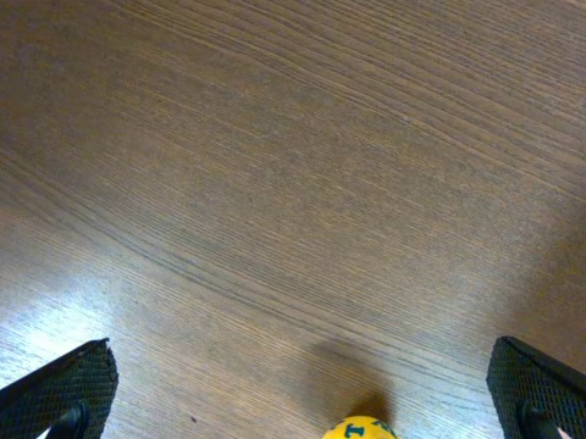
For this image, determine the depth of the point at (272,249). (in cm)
In camera coordinates, the point at (272,249) has a depth of 28.8 centimetres.
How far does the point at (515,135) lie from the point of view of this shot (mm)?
The point at (515,135) lies at roughly 250 millimetres from the camera.
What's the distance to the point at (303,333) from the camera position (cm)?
From the viewpoint of this photo, the point at (303,333) is 29.4 centimetres away.
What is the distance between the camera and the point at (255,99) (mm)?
The depth of the point at (255,99) is 274 millimetres.
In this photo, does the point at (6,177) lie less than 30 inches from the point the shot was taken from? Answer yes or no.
yes
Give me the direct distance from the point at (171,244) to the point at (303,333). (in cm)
Between the point at (171,244) and the point at (303,333), the distance is 11.9 centimetres.
